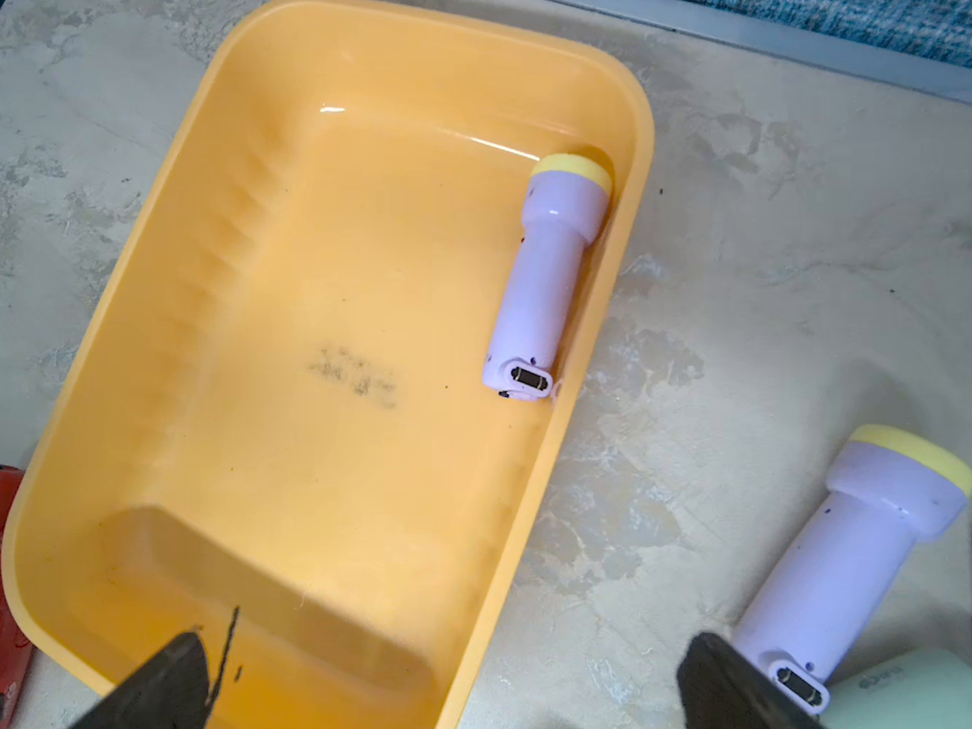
Q1. Which side of the fingers is the lilac flashlight at pixel <551, 261> on, and how far over?
A1. right 5.4 cm

Q2. How much approach distance remains between the fingertips and the lilac flashlight at pixel <551, 261>?
A2. ~20.5 cm

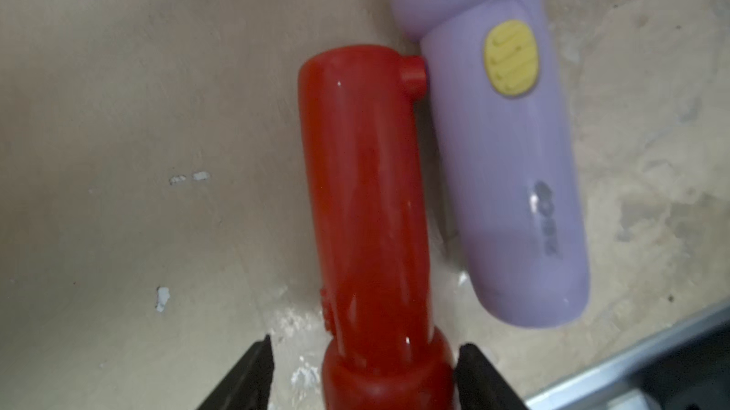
Q3. Which side of the fingers is the lilac flashlight at pixel <502, 160> on, and how far over?
A3. right 3.7 cm

Q4. How much approach distance remains between the fingertips and the lilac flashlight at pixel <502, 160>?
A4. ~1.6 cm

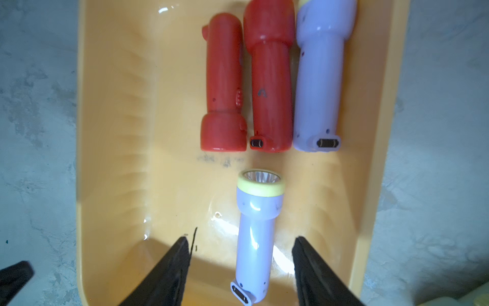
Q5. Which side of the fingers is the lilac torch at pixel <257, 232> on, and how far over?
A5. right 1.3 cm

Q6. How much approach distance remains between the fingertips and the lilac torch at pixel <257, 232>?
A6. ~4.6 cm

